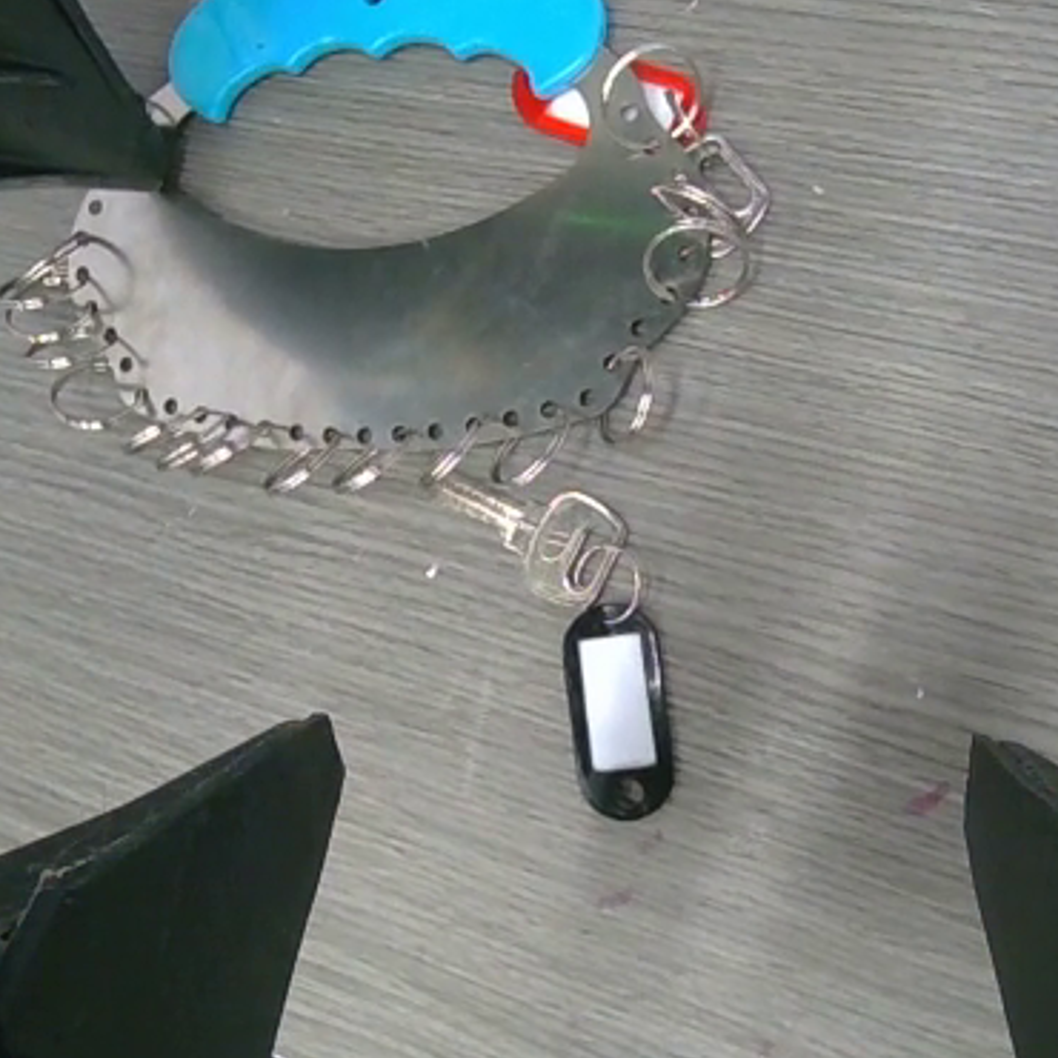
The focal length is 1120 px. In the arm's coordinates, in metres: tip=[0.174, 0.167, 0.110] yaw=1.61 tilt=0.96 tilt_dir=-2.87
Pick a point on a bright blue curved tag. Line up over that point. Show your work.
Bright blue curved tag: at (393, 18)
Going straight down, the gripper lands at: (790, 734)
Offset right in the image ≈ -0.093 m
Offset up in the image ≈ 0.169 m
Image right, in the arm's axes = (cos(yaw), sin(yaw)) = (cos(1.61), sin(1.61)) = (-0.039, 0.999)
Image up, in the arm's axes = (-sin(yaw), cos(yaw)) = (-0.999, -0.039)
Move = offset right * image right + offset up * image up = -0.093 * (-0.039, 0.999) + 0.169 * (-0.999, -0.039) = (-0.165, -0.099) m
Target = tip + move = (0.174, 0.167) + (-0.165, -0.099) = (0.009, 0.068) m
Length of the move = sqrt((-0.165)^2 + (-0.099)^2) = 0.192 m
Lined up to begin with (within 0.02 m)? 0.192 >= 0.02, so no
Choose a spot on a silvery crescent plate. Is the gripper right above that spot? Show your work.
Silvery crescent plate: at (376, 315)
Going straight down, the gripper lands at: (790, 734)
Offset right in the image ≈ -0.100 m
Offset up in the image ≈ 0.099 m
Image right, in the arm's axes = (cos(yaw), sin(yaw)) = (cos(1.61), sin(1.61)) = (-0.039, 0.999)
Image up, in the arm's axes = (-sin(yaw), cos(yaw)) = (-0.999, -0.039)
Move = offset right * image right + offset up * image up = -0.100 * (-0.039, 0.999) + 0.099 * (-0.999, -0.039) = (-0.095, -0.104) m
Target = tip + move = (0.174, 0.167) + (-0.095, -0.104) = (0.079, 0.063) m
Length of the move = sqrt((-0.095)^2 + (-0.104)^2) = 0.141 m
Lined up (within 0.02 m)? 0.141 >= 0.02, so no
